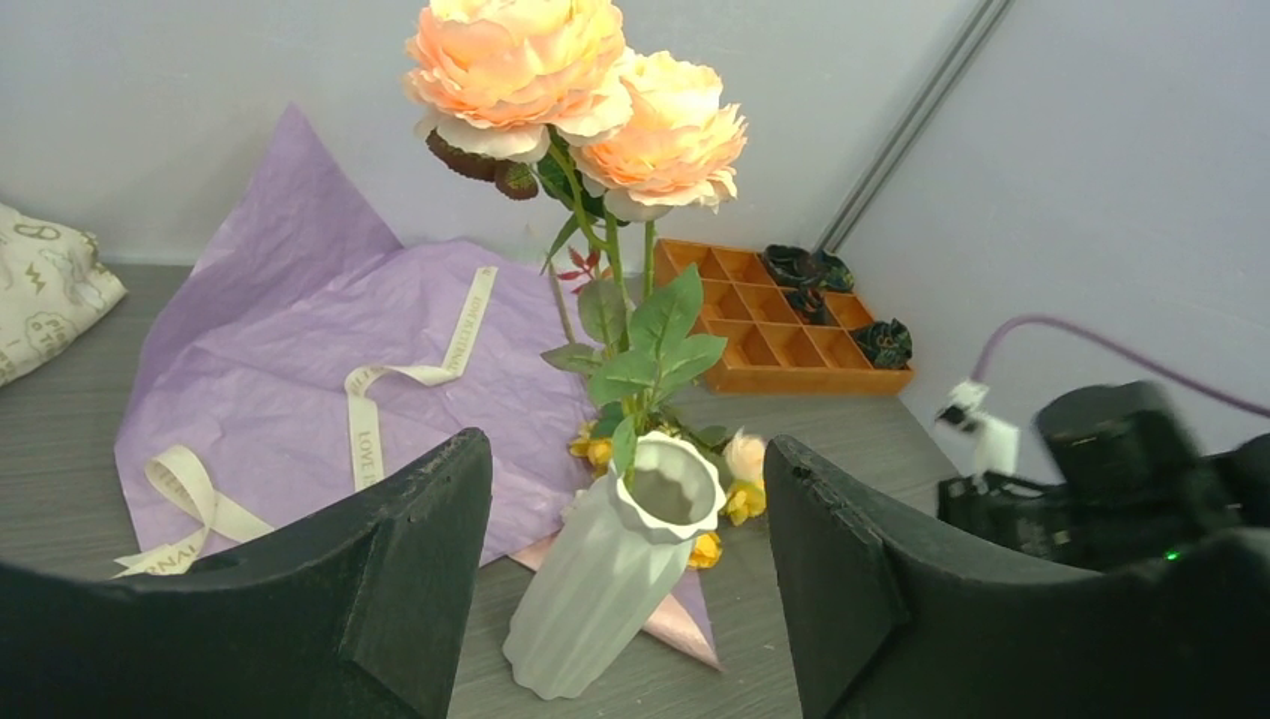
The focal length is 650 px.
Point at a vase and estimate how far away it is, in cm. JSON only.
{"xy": [637, 520], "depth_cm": 34.9}
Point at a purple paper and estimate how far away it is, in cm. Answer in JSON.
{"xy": [310, 300], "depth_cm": 65.3}
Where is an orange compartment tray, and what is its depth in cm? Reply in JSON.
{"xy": [787, 355], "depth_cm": 91.6}
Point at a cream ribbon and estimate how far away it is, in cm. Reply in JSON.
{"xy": [178, 478], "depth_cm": 47.2}
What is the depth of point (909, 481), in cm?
84.4
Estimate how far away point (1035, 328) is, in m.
0.824
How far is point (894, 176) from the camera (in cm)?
100.0
